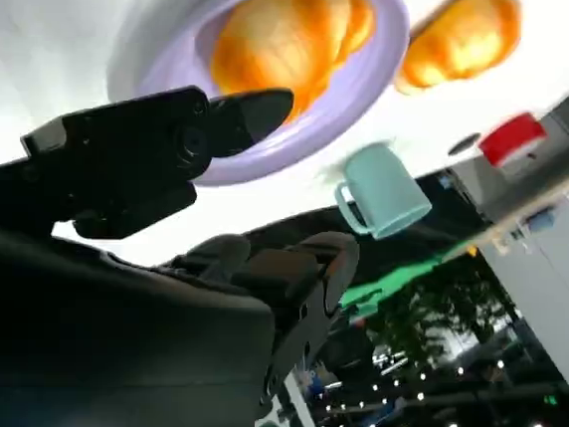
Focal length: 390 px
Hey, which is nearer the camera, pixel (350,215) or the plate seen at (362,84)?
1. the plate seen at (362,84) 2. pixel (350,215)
1.
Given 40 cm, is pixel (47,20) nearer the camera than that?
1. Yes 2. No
1.
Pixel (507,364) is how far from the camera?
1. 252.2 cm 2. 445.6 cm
2.
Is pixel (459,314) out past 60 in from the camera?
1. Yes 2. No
1.
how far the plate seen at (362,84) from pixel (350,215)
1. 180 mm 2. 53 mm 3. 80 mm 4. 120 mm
1.
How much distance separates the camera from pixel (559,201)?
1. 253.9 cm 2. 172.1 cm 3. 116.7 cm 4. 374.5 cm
2.
